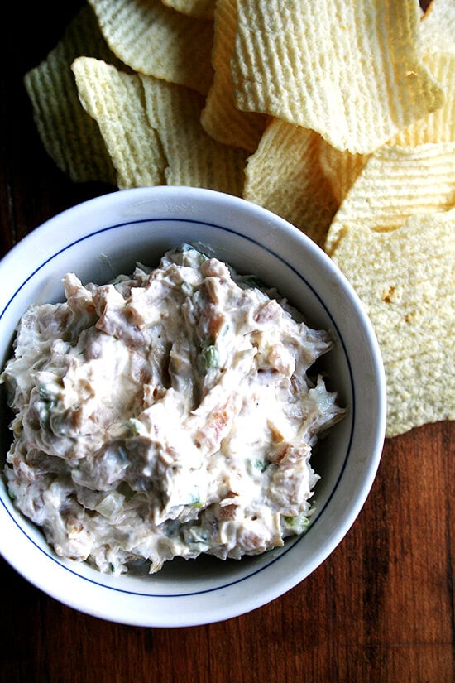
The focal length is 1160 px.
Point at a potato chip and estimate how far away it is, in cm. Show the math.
Position in the image: (67, 108)
Edges: (75, 180), (82, 8)
Size in the image = √((82 − 75)² + (180 − 8)²) = 172 px
Real size ≈ 4.7 cm
Distance from the camera = focal length × real size / size in the image = 1160 × 4.7 / 172 = 31.7 cm
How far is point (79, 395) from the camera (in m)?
0.259
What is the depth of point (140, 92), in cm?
31.2
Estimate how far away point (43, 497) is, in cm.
26.9
